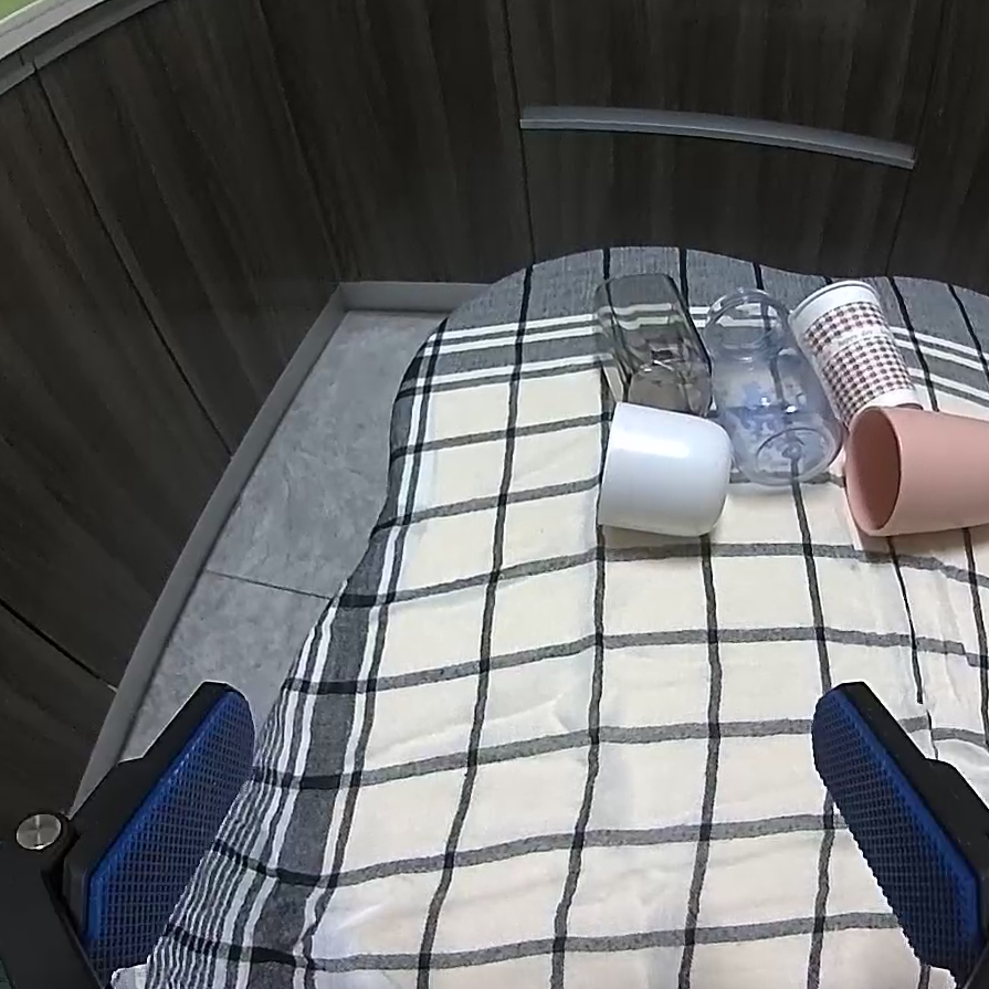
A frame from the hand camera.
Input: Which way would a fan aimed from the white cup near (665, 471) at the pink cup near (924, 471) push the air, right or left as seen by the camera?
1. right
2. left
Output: 1. right
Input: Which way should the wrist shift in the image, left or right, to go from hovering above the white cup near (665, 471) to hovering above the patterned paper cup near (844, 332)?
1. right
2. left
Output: 1. right
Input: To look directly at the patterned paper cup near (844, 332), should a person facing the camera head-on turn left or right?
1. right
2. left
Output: 2. left
